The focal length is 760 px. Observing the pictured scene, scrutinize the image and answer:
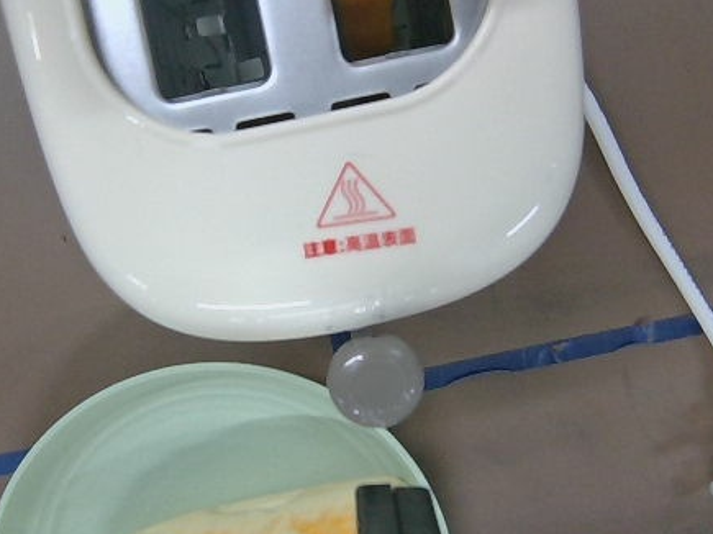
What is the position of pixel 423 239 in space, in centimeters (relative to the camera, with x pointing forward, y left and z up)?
(17.0, -1.5, 0.6)

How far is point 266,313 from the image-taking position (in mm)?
174

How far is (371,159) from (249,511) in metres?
0.198

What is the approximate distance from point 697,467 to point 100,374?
0.267m

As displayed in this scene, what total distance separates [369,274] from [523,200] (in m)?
0.038

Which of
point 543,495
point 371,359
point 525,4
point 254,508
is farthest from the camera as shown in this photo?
point 543,495

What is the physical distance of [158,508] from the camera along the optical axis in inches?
13.09

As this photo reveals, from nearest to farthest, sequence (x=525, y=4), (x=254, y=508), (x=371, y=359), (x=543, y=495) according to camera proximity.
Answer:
1. (x=525, y=4)
2. (x=371, y=359)
3. (x=254, y=508)
4. (x=543, y=495)

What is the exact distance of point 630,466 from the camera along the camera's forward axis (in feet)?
1.117

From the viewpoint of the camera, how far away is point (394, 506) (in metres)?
0.147

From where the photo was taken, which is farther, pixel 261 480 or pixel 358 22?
pixel 261 480

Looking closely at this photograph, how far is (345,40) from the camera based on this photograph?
0.578ft

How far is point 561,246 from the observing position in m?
0.328

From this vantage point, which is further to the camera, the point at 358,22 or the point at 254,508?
the point at 254,508

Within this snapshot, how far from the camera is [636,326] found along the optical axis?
333 millimetres

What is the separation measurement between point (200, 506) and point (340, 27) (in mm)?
233

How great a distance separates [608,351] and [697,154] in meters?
0.092

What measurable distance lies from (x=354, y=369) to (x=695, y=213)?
8.16 inches

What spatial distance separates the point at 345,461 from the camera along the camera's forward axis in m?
0.332

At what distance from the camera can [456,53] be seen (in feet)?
0.558

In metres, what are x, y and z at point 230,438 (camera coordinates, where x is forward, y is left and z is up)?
(0.329, 0.055, -0.074)

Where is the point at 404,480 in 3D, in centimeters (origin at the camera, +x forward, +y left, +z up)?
(32.4, -2.0, -9.1)

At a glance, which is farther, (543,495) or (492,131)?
(543,495)
